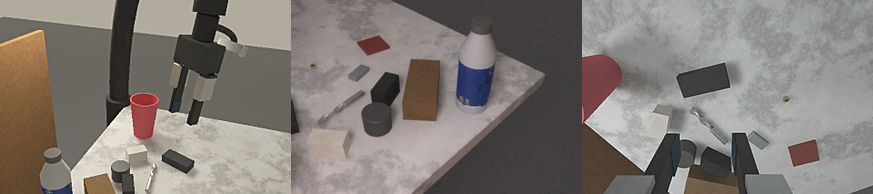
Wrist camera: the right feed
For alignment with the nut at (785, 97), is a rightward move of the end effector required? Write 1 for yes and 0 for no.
1

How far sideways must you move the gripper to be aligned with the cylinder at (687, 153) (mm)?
left 42 mm

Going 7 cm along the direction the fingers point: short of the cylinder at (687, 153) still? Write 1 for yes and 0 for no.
1

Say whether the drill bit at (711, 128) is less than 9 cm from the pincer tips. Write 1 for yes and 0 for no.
0

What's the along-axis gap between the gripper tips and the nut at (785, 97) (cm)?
14.0 cm

